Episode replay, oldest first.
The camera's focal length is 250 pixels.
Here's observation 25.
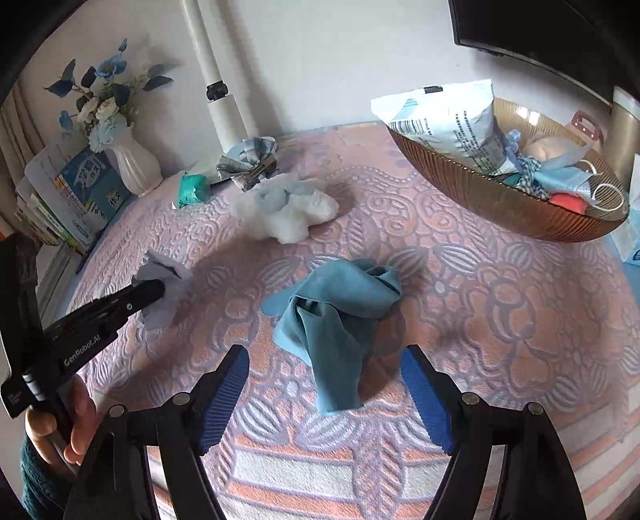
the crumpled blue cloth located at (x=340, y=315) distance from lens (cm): 13
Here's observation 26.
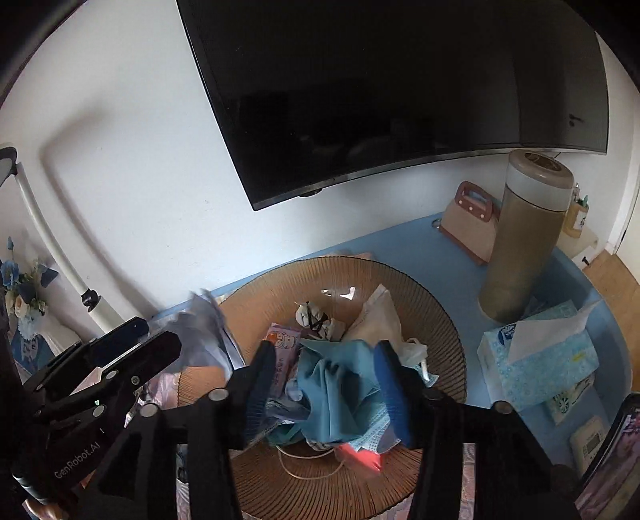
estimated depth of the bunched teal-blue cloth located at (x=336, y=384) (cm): 18
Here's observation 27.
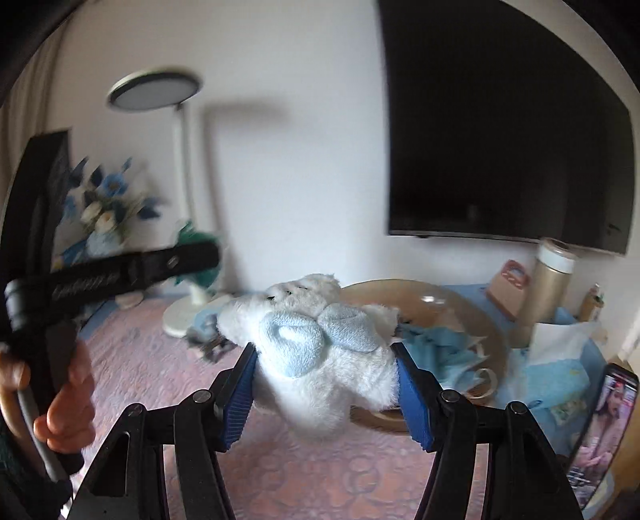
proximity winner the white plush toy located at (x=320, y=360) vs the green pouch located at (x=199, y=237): white plush toy
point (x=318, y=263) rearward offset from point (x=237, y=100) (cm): 17
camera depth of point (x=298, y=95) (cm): 34
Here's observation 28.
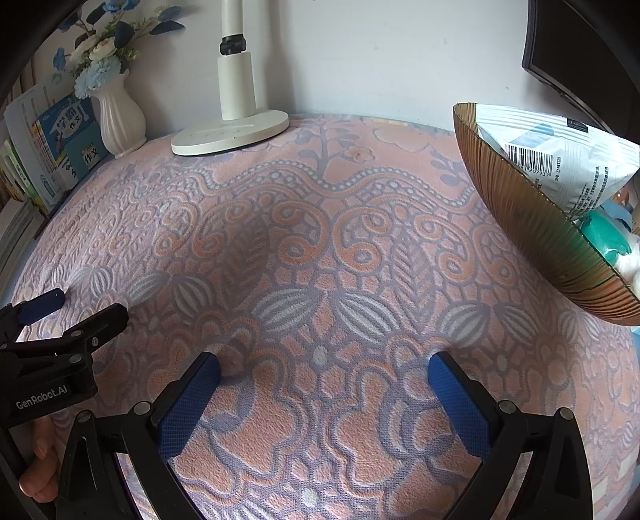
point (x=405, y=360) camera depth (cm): 11
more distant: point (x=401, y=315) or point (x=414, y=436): point (x=401, y=315)
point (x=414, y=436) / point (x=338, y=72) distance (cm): 41
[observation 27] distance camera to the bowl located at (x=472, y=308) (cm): 31
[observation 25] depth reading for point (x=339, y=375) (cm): 12
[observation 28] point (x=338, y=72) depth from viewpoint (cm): 26
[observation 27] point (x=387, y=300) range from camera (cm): 39
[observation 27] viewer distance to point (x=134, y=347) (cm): 35
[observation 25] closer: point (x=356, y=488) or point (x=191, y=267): point (x=356, y=488)
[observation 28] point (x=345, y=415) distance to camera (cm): 9
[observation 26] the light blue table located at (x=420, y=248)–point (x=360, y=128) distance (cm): 23
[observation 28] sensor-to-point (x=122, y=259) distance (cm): 15
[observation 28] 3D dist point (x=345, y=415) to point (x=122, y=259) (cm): 19
